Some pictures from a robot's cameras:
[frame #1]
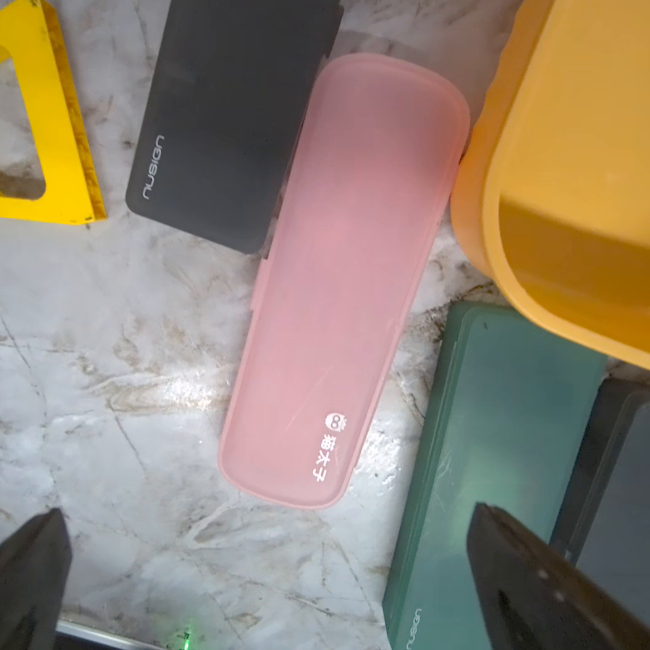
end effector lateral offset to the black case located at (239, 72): 1.3 cm left
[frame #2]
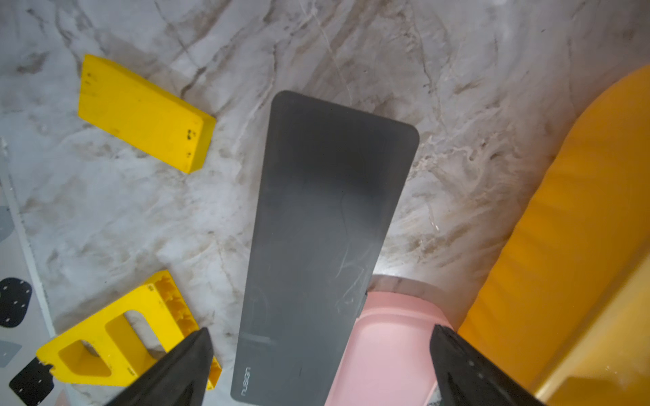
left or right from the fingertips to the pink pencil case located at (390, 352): Right
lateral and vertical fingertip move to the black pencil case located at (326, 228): 0.3 cm right, 2.7 cm up
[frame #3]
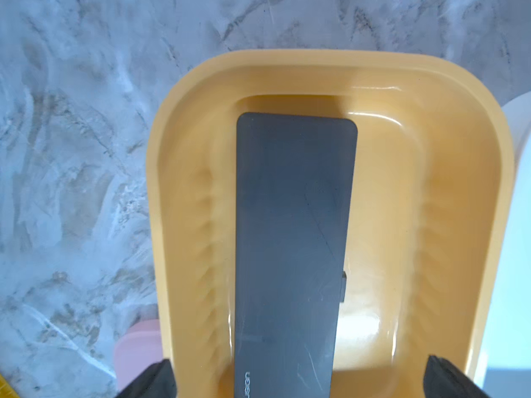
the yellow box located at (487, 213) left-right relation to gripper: Right
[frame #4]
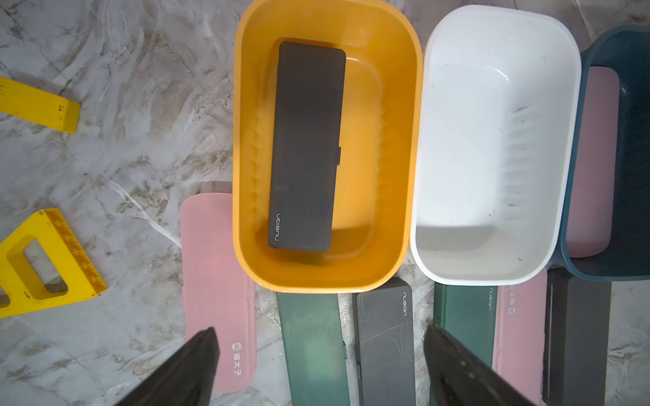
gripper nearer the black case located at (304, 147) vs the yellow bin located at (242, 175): The yellow bin
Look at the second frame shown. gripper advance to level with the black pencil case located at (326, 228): 3.9 cm
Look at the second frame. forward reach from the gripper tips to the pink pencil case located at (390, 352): 3.7 cm
